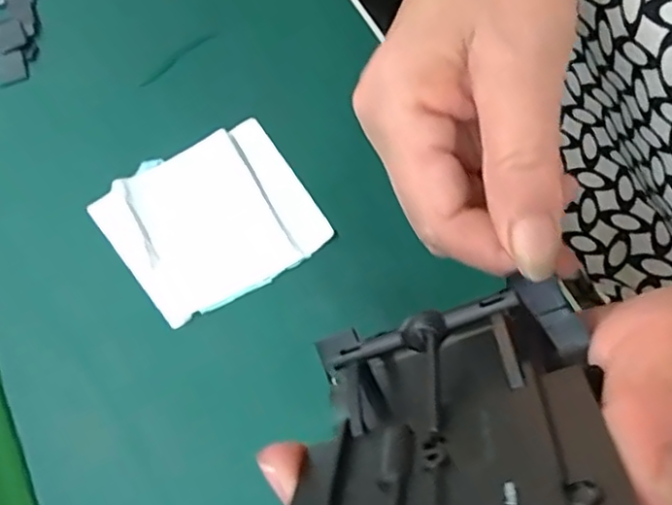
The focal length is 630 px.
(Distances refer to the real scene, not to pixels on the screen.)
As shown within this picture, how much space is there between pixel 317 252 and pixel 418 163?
0.330 feet

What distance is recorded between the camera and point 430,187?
0.18 metres

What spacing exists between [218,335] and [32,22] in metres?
0.18

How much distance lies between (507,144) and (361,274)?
0.11 m

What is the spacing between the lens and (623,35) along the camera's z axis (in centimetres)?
20.5

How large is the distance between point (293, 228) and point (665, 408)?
0.591 ft

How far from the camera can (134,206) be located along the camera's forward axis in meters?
0.28

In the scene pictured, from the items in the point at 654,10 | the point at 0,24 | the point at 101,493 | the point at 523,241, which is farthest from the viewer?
the point at 0,24

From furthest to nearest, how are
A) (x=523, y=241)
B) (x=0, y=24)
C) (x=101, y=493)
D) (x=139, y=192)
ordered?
1. (x=0, y=24)
2. (x=139, y=192)
3. (x=101, y=493)
4. (x=523, y=241)

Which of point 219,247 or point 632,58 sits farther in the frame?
point 219,247

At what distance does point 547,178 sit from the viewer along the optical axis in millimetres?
166

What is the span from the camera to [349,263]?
27.1 cm

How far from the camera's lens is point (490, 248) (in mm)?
184

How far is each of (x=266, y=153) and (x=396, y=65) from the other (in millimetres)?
117

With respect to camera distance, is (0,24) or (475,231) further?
(0,24)

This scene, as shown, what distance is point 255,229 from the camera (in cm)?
27.6

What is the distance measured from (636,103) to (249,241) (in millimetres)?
159

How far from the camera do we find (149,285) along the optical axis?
27.0 cm

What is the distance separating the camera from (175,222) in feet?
0.91

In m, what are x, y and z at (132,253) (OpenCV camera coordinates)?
(-0.088, 0.001, 0.274)

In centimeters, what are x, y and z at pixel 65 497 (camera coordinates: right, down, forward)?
(-10.6, 9.6, 24.7)

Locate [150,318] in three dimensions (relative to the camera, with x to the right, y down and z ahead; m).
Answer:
(-0.079, 0.028, 0.269)

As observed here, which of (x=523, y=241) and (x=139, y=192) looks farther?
(x=139, y=192)
